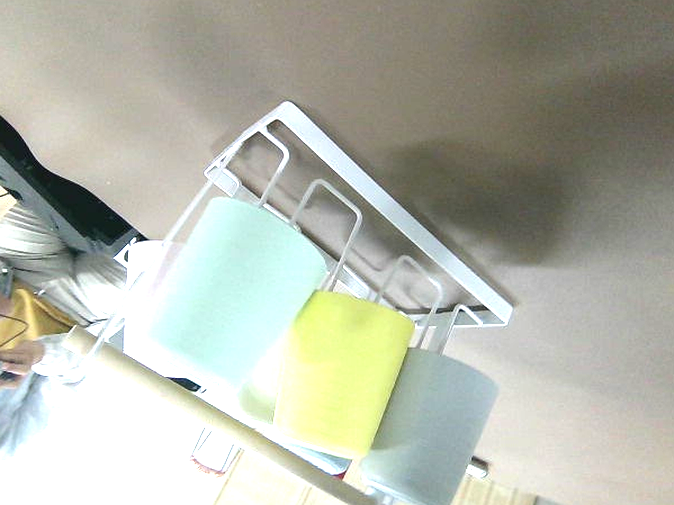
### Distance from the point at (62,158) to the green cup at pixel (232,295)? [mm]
409 mm.

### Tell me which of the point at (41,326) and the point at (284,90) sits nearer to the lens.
The point at (284,90).

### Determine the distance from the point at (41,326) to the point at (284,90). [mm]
1420 mm.

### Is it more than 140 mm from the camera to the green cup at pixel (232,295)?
Yes.

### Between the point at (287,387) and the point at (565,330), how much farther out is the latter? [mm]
86 mm.

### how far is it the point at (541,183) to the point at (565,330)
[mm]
155 mm.

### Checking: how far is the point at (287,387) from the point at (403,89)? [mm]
172 mm.

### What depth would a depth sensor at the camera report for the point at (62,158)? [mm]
553 mm.

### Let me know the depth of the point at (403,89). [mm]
261 mm.

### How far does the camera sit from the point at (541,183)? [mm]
270 mm.

